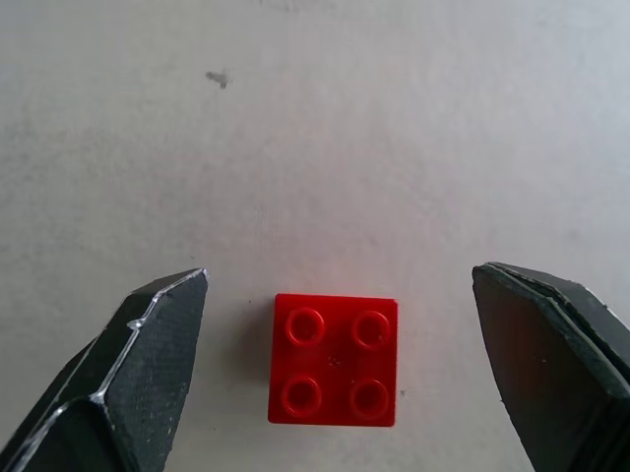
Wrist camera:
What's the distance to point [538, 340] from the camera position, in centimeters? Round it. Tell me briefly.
From the viewpoint of this photo, point [538, 340] is 7 centimeters away.
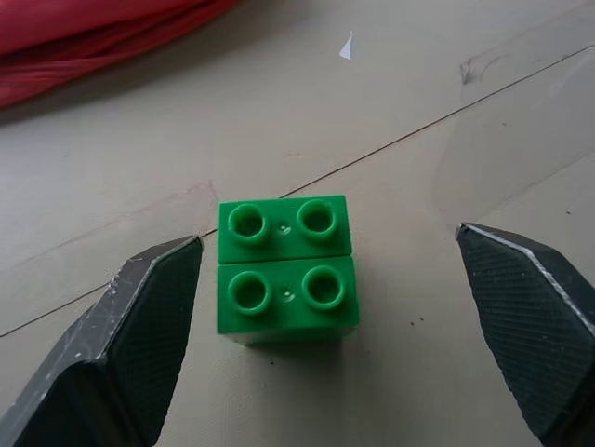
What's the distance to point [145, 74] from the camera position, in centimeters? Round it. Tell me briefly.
From the viewpoint of this photo, point [145, 74] is 15 centimeters away.
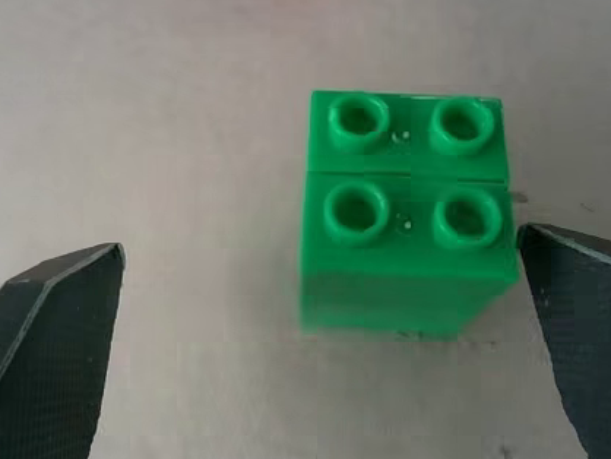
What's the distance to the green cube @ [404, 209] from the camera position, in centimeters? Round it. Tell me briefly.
From the viewpoint of this photo, the green cube @ [404, 209] is 9 centimeters away.
